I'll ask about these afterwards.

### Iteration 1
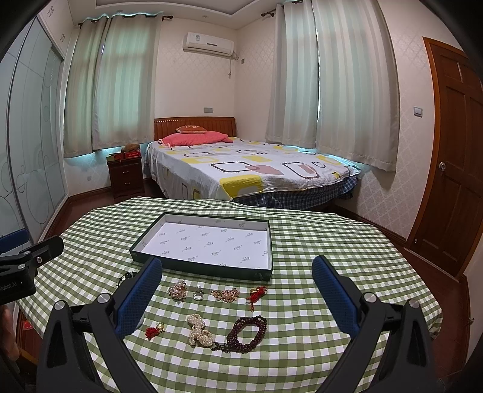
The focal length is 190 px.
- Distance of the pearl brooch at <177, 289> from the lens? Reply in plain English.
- The camera is 313 mm from the pearl brooch at <177, 289>.

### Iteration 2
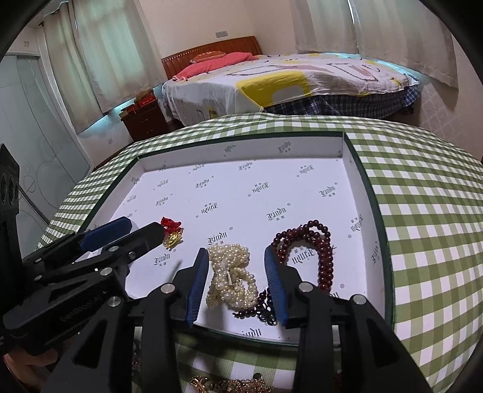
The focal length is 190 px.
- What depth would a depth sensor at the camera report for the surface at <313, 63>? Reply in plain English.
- Approximately 587 mm.

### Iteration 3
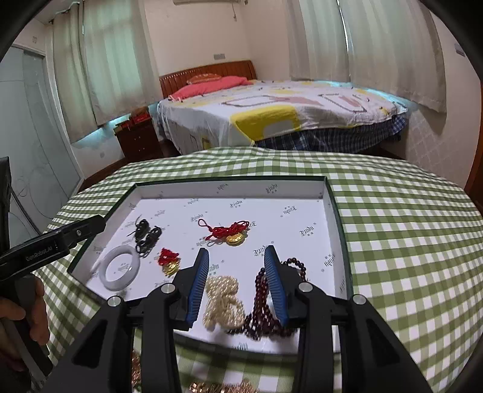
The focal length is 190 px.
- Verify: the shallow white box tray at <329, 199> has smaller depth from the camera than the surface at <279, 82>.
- yes
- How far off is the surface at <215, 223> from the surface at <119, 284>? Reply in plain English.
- Roughly 150 mm.

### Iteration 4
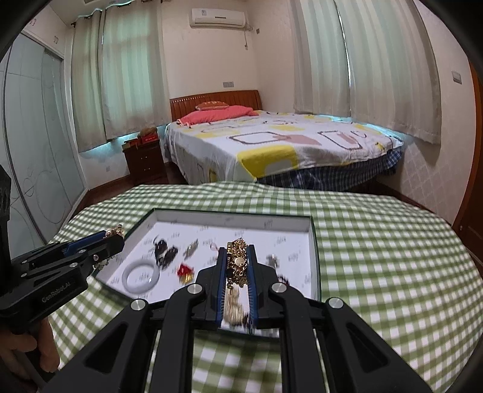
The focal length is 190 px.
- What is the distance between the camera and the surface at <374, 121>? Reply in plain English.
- Approximately 1082 mm.
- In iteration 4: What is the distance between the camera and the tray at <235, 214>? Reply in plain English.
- Roughly 338 mm.
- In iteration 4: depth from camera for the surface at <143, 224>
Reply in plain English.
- Roughly 354 mm from the viewpoint.
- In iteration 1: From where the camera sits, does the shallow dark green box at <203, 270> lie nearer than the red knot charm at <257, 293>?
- no
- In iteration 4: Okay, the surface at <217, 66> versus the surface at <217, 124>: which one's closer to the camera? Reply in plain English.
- I'd say the surface at <217, 124>.
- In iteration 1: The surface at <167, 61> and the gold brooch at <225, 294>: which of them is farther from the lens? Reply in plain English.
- It's the surface at <167, 61>.
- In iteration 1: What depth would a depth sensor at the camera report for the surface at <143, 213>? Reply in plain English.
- Depth: 625 mm.
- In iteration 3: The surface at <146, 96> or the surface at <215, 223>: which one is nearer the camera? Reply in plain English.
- Should be the surface at <215, 223>.
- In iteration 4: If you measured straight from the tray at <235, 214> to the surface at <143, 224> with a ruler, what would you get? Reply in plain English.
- roughly 194 mm
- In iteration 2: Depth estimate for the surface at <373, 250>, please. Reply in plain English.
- 101 mm.
